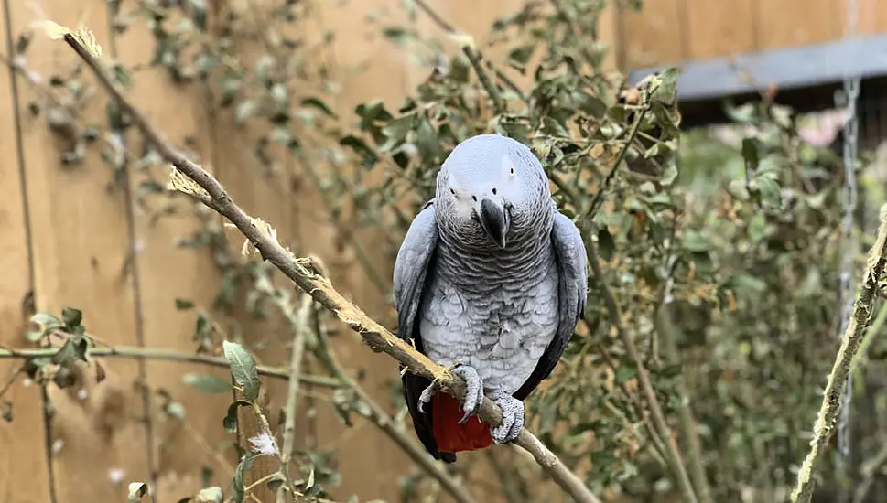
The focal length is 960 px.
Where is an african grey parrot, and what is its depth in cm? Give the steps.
Position in the image: (487, 291)
Edges: (454, 461), (506, 137)
Apparent size = sqrt((506 - 454)^2 + (461 - 137)^2) = 328 px
Real size ≈ 25.0 cm
Depth = focal length * real size / apparent size = 960 * 25.0 / 328 = 73.2 cm
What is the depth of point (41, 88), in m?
1.074
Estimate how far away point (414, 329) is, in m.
0.777
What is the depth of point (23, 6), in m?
1.067
